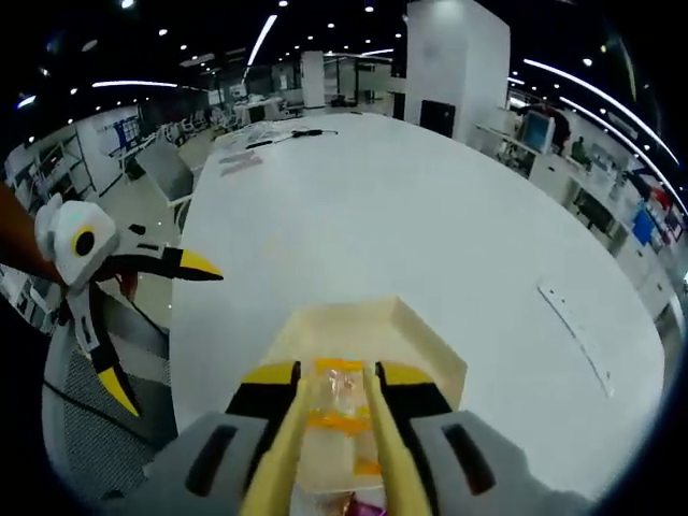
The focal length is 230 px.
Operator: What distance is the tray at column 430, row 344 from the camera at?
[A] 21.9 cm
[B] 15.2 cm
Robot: A
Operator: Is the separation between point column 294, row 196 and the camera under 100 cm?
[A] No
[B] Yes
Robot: B
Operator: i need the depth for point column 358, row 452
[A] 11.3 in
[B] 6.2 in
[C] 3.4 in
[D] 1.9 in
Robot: B
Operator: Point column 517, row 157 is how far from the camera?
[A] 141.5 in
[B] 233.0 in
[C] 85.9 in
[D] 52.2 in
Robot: C
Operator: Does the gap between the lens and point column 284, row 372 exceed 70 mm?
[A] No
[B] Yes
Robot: B
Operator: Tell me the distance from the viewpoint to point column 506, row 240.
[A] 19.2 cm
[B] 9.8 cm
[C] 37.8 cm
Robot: C
